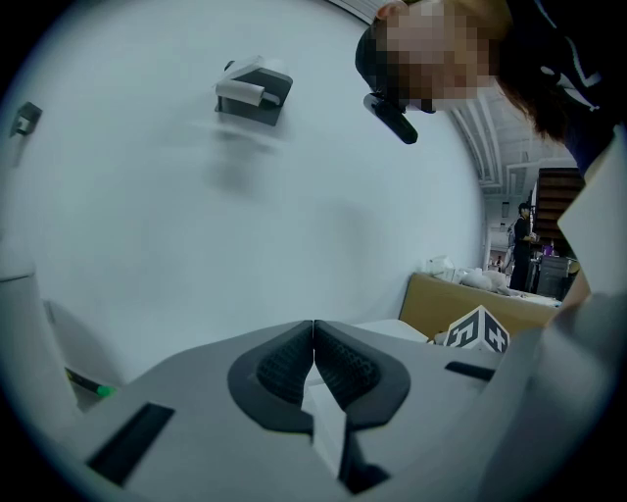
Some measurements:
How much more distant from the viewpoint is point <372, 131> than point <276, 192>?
~3.9 in
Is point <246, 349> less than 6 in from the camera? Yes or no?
yes
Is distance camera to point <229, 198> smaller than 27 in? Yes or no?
yes
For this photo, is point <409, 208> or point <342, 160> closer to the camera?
point <342, 160>
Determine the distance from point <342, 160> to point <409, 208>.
~15.6 in
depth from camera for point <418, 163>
~23.7 in
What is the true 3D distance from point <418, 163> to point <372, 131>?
~13.3 in
